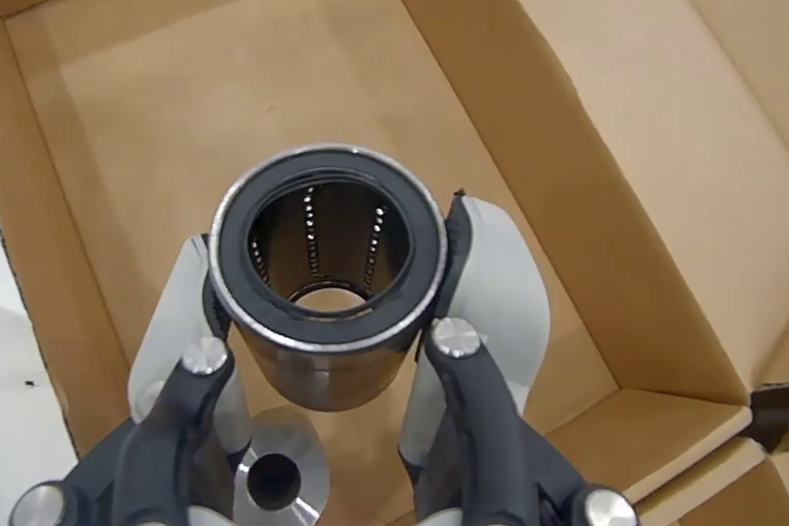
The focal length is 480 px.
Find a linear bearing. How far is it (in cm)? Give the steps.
Position in the image: (322, 365)
Opposite edges: (239, 329), (438, 208)
Size in the image = √((438 − 239)² + (329 − 208)²) = 233 px
Physical size ≈ 5.2 cm
Depth = focal length × physical size / size in the image = 480 × 5.2 / 233 = 10.7 cm
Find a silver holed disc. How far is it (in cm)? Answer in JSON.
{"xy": [282, 484], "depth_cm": 15.9}
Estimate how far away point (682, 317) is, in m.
0.17
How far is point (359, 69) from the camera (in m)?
0.25
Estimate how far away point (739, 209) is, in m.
0.20
